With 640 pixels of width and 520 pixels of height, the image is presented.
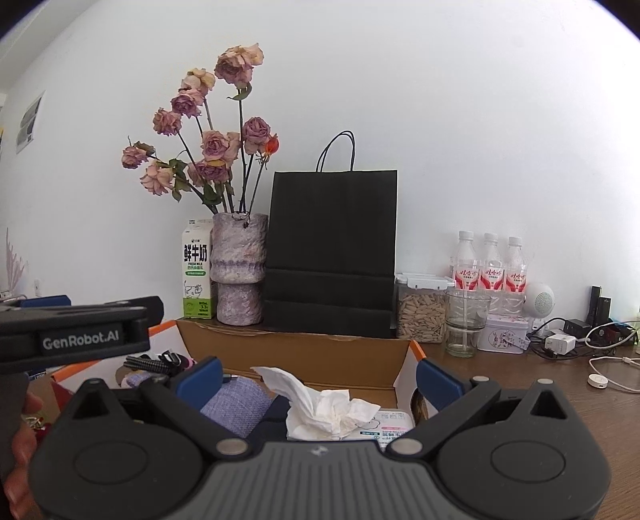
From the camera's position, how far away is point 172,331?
1.229 ft

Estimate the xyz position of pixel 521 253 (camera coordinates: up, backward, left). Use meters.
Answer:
(0.080, -0.560, -0.453)

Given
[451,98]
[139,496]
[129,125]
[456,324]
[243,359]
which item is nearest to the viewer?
[139,496]

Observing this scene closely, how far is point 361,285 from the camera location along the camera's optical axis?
555mm

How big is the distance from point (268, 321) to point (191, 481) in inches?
22.37

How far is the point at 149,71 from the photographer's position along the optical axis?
2.280ft

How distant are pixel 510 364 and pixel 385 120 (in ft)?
1.896

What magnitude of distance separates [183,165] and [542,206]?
2.798 ft

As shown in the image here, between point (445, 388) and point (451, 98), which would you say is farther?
point (451, 98)

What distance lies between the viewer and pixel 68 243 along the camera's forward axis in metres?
0.880

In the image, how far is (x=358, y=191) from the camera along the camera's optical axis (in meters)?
0.541

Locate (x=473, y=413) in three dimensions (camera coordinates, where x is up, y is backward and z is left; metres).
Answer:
(-0.033, -0.065, -0.040)

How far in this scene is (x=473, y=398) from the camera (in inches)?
2.89

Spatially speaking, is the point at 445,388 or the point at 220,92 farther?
the point at 220,92

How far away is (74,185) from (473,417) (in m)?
1.363

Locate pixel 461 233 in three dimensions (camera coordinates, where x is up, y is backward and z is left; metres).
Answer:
(0.118, -0.575, -0.299)

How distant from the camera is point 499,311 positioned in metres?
0.564

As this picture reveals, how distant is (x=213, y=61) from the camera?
65.1 centimetres

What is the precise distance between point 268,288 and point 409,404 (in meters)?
0.389

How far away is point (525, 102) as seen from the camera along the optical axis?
1.678 feet

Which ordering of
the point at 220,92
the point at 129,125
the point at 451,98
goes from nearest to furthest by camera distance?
the point at 451,98, the point at 220,92, the point at 129,125

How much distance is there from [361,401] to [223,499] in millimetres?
201

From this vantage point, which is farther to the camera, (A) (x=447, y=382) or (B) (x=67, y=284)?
(B) (x=67, y=284)
